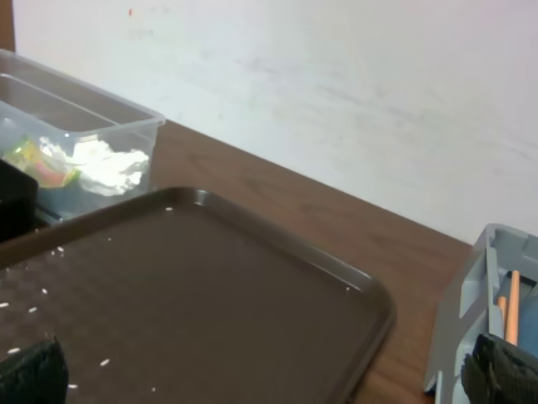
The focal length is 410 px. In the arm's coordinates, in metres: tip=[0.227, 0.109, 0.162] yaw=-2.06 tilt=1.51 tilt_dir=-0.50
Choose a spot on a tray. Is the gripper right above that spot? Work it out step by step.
Tray: at (217, 325)
Where the gripper would land: below the image
Gap right in the image: about -0.008 m
Gap up in the image: about 0.191 m
Image right, in the arm's axes = (cos(yaw), sin(yaw)) = (cos(-2.06), sin(-2.06)) = (-0.470, -0.883)
Image up, in the arm's axes = (-sin(yaw), cos(yaw)) = (0.883, -0.470)
Move = gap right * image right + gap up * image up = -0.008 * (-0.470, -0.883) + 0.191 * (0.883, -0.470) = (0.172, -0.083) m
New position = tip + move = (0.227, 0.109) + (0.172, -0.083) = (0.399, 0.026) m
Length of the move = sqrt(0.172^2 + (-0.083)^2) = 0.191 m
Lined up (within 0.02 m)? 0.191 >= 0.02, so no
